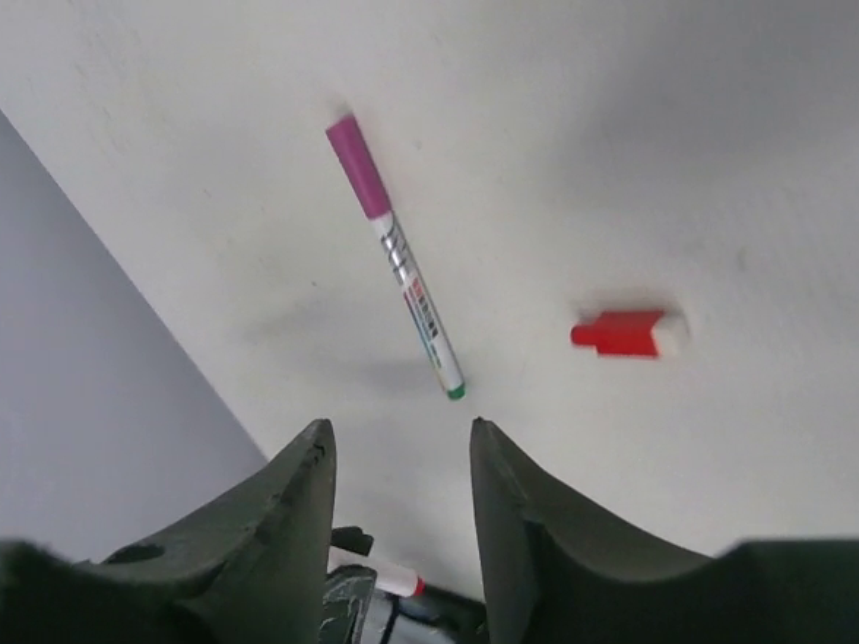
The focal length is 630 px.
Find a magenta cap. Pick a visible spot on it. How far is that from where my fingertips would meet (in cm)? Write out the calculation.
Where the fingertips would meet: at (406, 431), depth ≈ 14.9 cm
Magenta cap: at (344, 135), depth ≈ 24.8 cm
Forward = object depth - fingertip depth = 24.8 - 14.9 = 9.9 cm
Right of the fingertips ≈ -2.5 cm
Down from the fingertips ≈ -10.5 cm
Straight-line distance = √(forward² + right² + down²) = √(9.9² + (-2.5)² + (-10.5)²) = 14.6 cm
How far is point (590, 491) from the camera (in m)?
0.30
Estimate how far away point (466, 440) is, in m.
0.34
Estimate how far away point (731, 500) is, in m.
0.24
